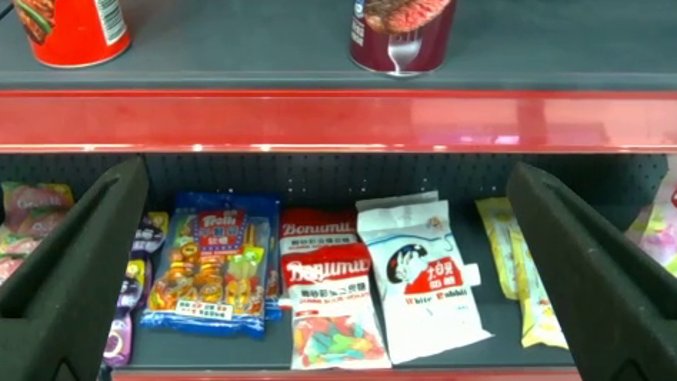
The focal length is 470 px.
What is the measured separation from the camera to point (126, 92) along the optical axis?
0.956ft

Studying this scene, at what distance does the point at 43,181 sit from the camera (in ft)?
2.357

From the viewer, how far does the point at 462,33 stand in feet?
1.199

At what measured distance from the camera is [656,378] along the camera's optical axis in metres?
0.084

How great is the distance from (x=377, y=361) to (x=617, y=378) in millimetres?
536

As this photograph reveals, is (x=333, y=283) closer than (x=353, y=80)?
No

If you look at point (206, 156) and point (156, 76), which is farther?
point (206, 156)

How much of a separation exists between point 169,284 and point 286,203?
0.779 ft

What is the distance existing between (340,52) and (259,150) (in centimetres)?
9.2

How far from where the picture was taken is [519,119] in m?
0.317

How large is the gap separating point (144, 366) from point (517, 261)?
0.535 m

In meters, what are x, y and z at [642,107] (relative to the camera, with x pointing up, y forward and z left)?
(0.053, 0.323, -0.195)

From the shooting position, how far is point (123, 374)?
1.840ft

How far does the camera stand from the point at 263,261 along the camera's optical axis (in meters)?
0.661

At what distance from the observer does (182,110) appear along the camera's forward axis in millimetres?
296

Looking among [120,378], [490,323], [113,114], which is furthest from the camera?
[490,323]

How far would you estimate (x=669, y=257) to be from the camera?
628 mm

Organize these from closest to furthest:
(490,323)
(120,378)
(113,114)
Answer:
(113,114) < (120,378) < (490,323)

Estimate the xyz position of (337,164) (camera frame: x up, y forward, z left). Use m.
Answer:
(0.040, 0.747, 0.002)

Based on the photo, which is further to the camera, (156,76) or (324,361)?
(324,361)

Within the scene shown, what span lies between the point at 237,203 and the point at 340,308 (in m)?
0.236

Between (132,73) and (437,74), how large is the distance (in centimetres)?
20.1

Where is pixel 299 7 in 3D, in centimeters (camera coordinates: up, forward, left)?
(15.2, 39.1, 3.3)
